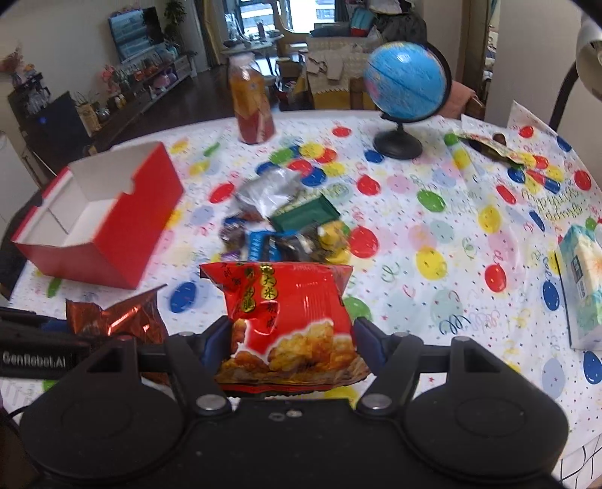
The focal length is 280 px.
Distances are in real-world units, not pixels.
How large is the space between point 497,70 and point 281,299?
3.972 ft

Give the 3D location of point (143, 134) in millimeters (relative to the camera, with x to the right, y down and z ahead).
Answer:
(-1563, -1248, 2386)

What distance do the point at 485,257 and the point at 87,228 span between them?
67.6 centimetres

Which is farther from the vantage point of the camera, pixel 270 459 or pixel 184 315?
pixel 184 315

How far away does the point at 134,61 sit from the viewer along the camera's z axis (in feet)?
8.283

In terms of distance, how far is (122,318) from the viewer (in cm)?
16.5

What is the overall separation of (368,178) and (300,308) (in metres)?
0.353

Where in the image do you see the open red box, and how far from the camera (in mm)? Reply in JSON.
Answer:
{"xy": [124, 241], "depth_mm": 311}

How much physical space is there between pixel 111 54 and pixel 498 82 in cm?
368.9

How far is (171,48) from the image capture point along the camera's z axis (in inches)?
118.00

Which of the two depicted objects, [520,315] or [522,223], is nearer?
[520,315]

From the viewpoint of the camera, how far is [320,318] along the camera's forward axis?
0.121 metres

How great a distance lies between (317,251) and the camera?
30.4 centimetres

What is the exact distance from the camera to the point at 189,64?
3366mm

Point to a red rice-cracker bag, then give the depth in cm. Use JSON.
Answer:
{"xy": [289, 320], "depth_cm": 11.7}

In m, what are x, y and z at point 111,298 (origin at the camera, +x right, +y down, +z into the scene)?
(-0.261, 0.059, 0.332)

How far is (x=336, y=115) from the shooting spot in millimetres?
573

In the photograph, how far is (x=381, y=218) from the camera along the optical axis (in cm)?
36.7
